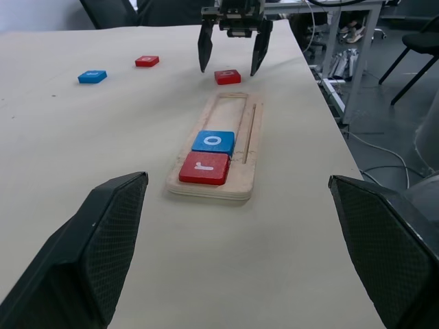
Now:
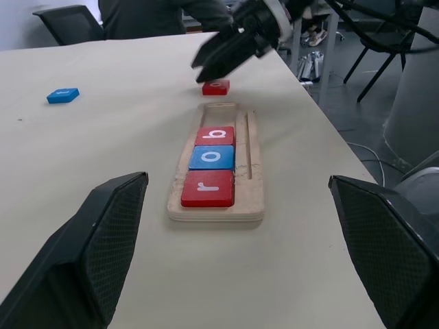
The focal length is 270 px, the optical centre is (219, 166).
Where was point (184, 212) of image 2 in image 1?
[180, 186]
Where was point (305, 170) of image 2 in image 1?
[298, 161]
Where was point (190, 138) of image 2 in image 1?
[198, 123]
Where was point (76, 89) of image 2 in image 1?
[104, 71]
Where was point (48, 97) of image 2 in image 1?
[79, 77]
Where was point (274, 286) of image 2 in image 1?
[245, 255]
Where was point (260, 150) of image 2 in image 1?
[261, 139]
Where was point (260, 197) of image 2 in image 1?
[250, 180]
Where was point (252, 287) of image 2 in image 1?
[226, 253]
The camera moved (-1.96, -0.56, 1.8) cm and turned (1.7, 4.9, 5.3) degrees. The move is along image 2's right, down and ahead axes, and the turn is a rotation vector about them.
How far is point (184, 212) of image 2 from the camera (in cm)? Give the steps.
Same point in image 1: (180, 186)
Lens distortion: small
Without the rotation = (180, 186) rotated by (-1.7, -4.9, -5.3) degrees = (158, 199)
Parallax in x = 158 − 184 = -26 px
Pixels from centre = 158 − 219 = -61 px
Depth = (focal length × move right − pixels from centre × move ahead) ÷ parallax = (270 × (-1.96) − (-61) × 1.8) ÷ (-26) = (-529.2 − (-109.8)) ÷ (-26) = -419.4 ÷ (-26) = 16.1 cm
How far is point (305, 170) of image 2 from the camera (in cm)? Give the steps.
Same point in image 1: (298, 161)
Lens distortion: small
Without the rotation = (298, 161) rotated by (-1.7, -4.9, -5.3) degrees = (273, 163)
Parallax in x = 273 − 305 = -32 px
Pixels from centre = 273 − 219 = 54 px
Depth = (focal length × move right − pixels from centre × move ahead) ÷ parallax = (270 × (-1.96) − 54 × 1.8) ÷ (-32) = (-529.2 − 97.2) ÷ (-32) = -626.4 ÷ (-32) = 19.6 cm
